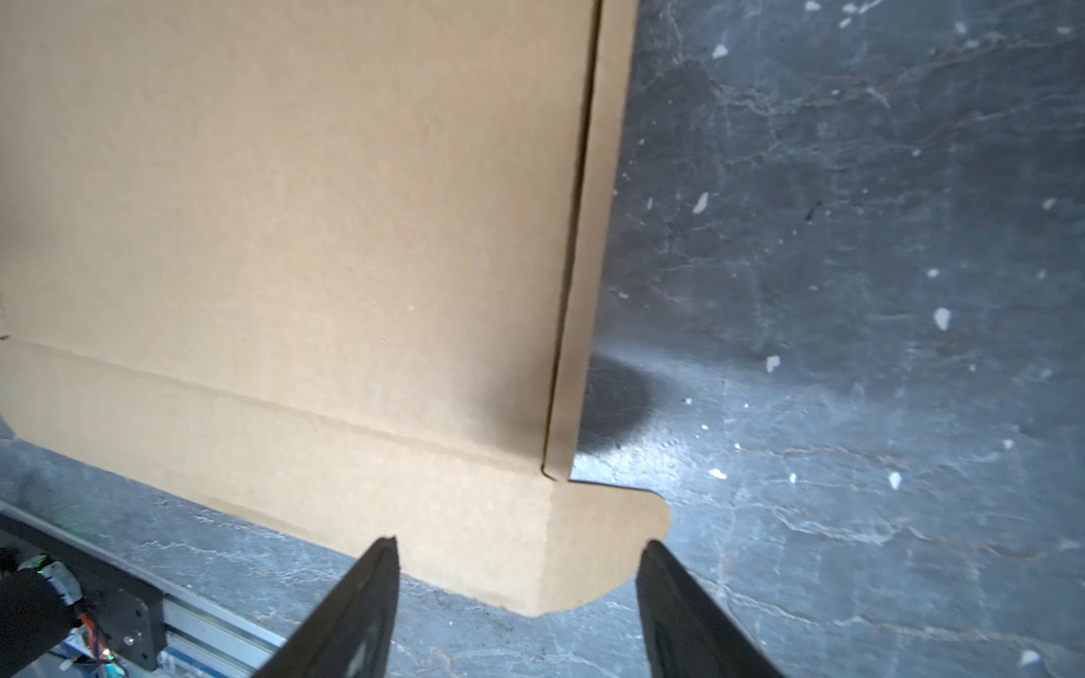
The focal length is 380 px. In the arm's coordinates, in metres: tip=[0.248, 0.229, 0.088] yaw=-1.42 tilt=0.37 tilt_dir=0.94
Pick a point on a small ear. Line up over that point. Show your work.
Small ear: at (589, 535)
Spot straight below the gripper: (554, 475)
Gap right in the picture ~ 0.012 m
Gap up in the picture ~ -0.021 m
Picture right, in the arm's axes = (cos(yaw), sin(yaw)) = (cos(-1.42), sin(-1.42)) = (0.150, -0.989)
Picture up, in the arm's axes = (-sin(yaw), cos(yaw)) = (0.989, 0.150)
Move = gap right * picture right + gap up * picture up = 0.012 * (0.150, -0.989) + (-0.021) * (0.989, 0.150) = (-0.019, -0.015) m
New position = tip + move = (0.248, 0.229) + (-0.019, -0.015) = (0.229, 0.214) m
Distance to move = sqrt((-0.019)**2 + (-0.015)**2) = 0.024 m
Lined up to begin with (within 0.02 m)? 0.024 >= 0.02, so no
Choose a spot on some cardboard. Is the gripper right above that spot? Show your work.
Cardboard: at (307, 191)
Spot straight below the gripper: (554, 475)
Gap right in the picture ~ -0.082 m
Gap up in the picture ~ 0.088 m
Picture right, in the arm's axes = (cos(yaw), sin(yaw)) = (cos(-1.42), sin(-1.42)) = (0.150, -0.989)
Picture up, in the arm's axes = (-sin(yaw), cos(yaw)) = (0.989, 0.150)
Move = gap right * picture right + gap up * picture up = -0.082 * (0.150, -0.989) + 0.088 * (0.989, 0.150) = (0.075, 0.094) m
New position = tip + move = (0.248, 0.229) + (0.075, 0.094) = (0.323, 0.323) m
Distance to move = sqrt(0.075**2 + 0.094**2) = 0.120 m
Lined up (within 0.02 m)? 0.120 >= 0.02, so no
